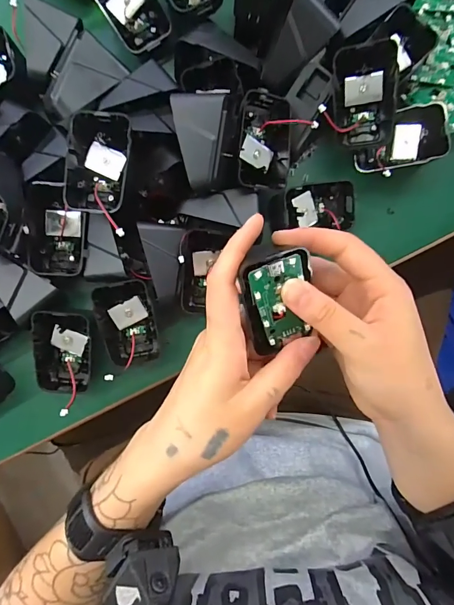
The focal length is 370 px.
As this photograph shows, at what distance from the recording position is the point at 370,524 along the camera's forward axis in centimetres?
30.8

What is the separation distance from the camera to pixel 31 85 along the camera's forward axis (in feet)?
0.944

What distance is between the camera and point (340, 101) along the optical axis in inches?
11.53

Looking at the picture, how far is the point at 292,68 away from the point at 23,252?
0.828ft

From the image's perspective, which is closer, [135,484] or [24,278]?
[135,484]

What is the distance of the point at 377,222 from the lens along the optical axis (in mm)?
328

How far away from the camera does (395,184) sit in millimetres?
325

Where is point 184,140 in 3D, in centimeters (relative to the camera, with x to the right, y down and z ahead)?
(-3.0, -11.5, 26.6)

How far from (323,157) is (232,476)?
0.300 m

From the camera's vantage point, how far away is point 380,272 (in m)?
0.224

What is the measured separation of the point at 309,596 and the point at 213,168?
0.282 meters

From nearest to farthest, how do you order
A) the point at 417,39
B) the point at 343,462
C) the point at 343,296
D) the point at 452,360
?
the point at 343,296, the point at 417,39, the point at 343,462, the point at 452,360

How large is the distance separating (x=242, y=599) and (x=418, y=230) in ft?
1.011

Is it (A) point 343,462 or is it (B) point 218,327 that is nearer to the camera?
(B) point 218,327

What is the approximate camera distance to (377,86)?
284mm

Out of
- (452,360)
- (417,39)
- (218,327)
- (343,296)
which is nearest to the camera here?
(218,327)

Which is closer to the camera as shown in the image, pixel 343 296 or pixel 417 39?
pixel 343 296

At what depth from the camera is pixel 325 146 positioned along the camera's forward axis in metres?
0.322

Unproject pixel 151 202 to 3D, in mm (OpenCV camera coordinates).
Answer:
(-63, -83, 312)

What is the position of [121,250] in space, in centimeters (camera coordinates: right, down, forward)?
(-8.9, -4.4, 31.7)

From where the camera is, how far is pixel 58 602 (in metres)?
0.258

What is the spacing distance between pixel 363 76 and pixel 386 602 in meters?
0.348

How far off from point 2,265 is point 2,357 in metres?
0.085
